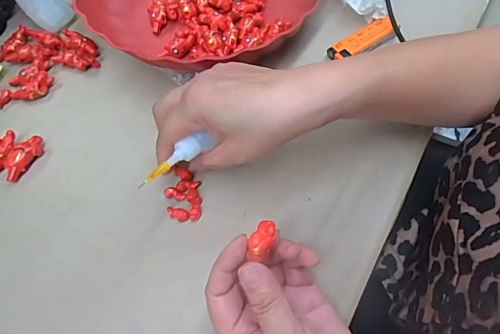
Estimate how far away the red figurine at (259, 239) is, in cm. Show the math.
Endpoints: (263, 220), (263, 262)
Real size ≈ 2.6 cm
Apparent size = 262 - 220 = 42 px
Focal length ≈ 390 px
Distance from the camera = focal length × real size / apparent size = 390 × 2.6 / 42 = 24.1 cm
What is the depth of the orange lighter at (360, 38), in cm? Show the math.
Endpoints: (330, 59), (392, 24)
Real size ≈ 7.1 cm
Apparent size = √((392 - 330)² + (59 - 24)²) = 71 px
Distance from the camera = focal length × real size / apparent size = 390 × 7.1 / 71 = 39.0 cm
